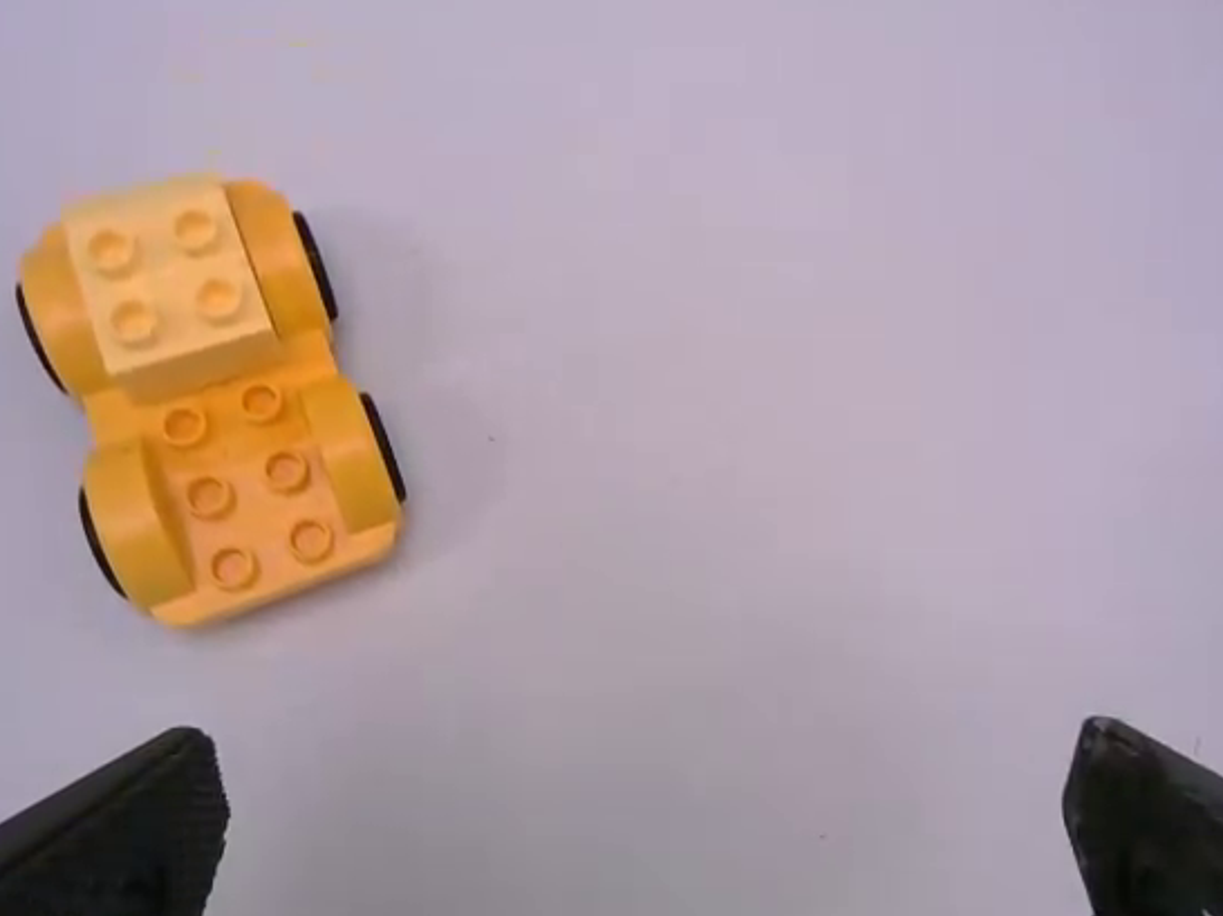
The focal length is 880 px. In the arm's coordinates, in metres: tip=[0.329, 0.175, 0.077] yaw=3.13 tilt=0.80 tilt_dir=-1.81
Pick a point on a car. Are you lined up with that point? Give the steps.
Car: at (243, 484)
Spot straight below the gripper: (533, 756)
Error right in the image ≈ -0.065 m
Error up in the image ≈ 0.054 m
Image right, in the arm's axes = (cos(yaw), sin(yaw)) = (cos(3.13), sin(3.13)) = (-1.000, 0.012)
Image up, in the arm's axes = (-sin(yaw), cos(yaw)) = (-0.012, -1.000)
Move = error right × image right + error up × image up = -0.065 × (-1.000, 0.012) + 0.054 × (-0.012, -1.000) = (0.064, -0.055) m
New position = tip + move = (0.329, 0.175) + (0.064, -0.055) = (0.393, 0.120) m
Distance to move = √(0.064² + (-0.055)²) = 0.084 m
Lined up (within 0.02 m)? 0.084 ≥ 0.02, so no
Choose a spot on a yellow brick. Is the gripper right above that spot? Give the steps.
Yellow brick: at (157, 256)
Spot straight below the gripper: (533, 756)
Error right in the image ≈ -0.082 m
Error up in the image ≈ 0.095 m
Image right, in the arm's axes = (cos(yaw), sin(yaw)) = (cos(3.13), sin(3.13)) = (-1.000, 0.012)
Image up, in the arm's axes = (-sin(yaw), cos(yaw)) = (-0.012, -1.000)
Move = error right × image right + error up × image up = -0.082 × (-1.000, 0.012) + 0.095 × (-0.012, -1.000) = (0.081, -0.096) m
New position = tip + move = (0.329, 0.175) + (0.081, -0.096) = (0.410, 0.079) m
Distance to move = √(0.081² + (-0.096)²) = 0.126 m
Lined up (within 0.02 m)? 0.126 ≥ 0.02, so no
